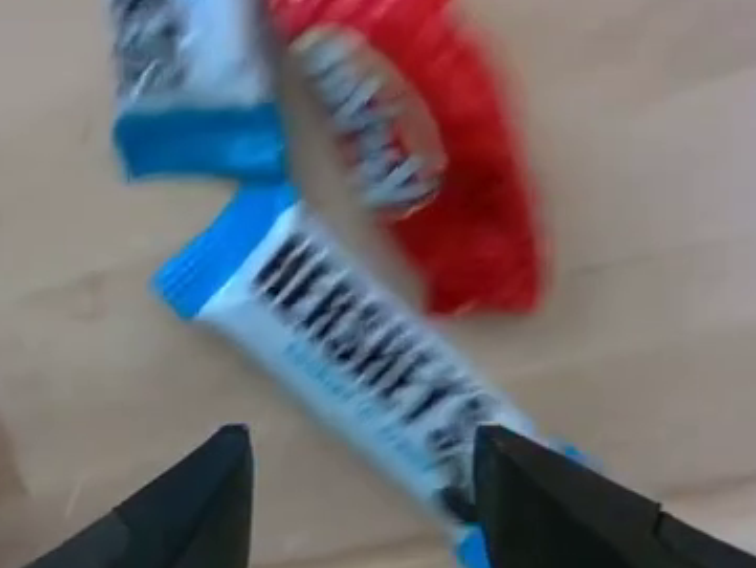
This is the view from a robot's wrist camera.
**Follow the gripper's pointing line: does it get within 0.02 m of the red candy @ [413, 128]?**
no

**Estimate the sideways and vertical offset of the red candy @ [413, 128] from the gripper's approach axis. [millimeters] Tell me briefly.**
You'd move 9 mm right and 49 mm up.

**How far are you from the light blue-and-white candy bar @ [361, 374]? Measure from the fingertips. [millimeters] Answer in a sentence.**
The Euclidean distance from the gripper fingertips to the light blue-and-white candy bar @ [361, 374] is 26 mm.

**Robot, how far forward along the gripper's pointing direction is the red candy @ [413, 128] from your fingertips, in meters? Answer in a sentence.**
For the fingertips to be even with the red candy @ [413, 128], the arm must advance 0.025 m.

